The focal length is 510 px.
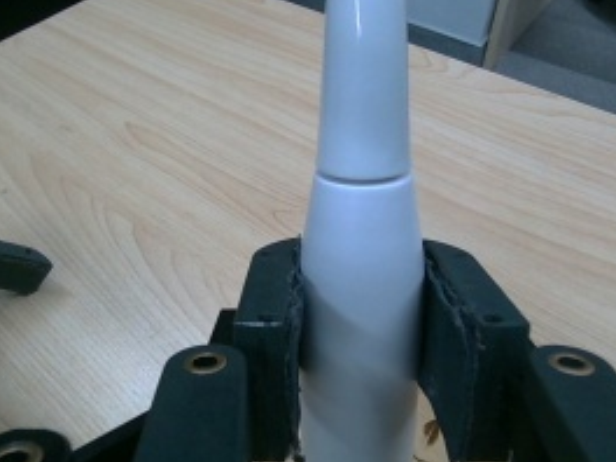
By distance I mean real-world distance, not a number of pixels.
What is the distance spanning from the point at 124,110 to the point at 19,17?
3.602 feet

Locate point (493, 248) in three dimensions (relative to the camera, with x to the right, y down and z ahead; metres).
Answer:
(0.093, 0.009, 0.251)

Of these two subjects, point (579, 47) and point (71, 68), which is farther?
point (579, 47)

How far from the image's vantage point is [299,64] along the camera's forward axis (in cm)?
36.2

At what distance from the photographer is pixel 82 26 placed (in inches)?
16.06

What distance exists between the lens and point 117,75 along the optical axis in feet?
1.19

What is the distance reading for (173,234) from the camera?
0.27m

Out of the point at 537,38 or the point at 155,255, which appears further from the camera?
the point at 537,38

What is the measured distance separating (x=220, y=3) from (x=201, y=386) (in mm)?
420

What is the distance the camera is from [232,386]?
6.4cm

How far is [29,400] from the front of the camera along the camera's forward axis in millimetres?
211

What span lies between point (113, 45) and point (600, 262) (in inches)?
14.10

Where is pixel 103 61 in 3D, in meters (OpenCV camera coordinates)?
(-0.148, -0.122, 0.374)

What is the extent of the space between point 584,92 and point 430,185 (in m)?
1.23

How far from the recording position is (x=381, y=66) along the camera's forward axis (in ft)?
0.26

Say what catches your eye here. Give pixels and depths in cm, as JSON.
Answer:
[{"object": "white electric toothbrush", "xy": [360, 204], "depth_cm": 8.3}]

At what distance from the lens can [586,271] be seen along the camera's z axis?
0.24 meters
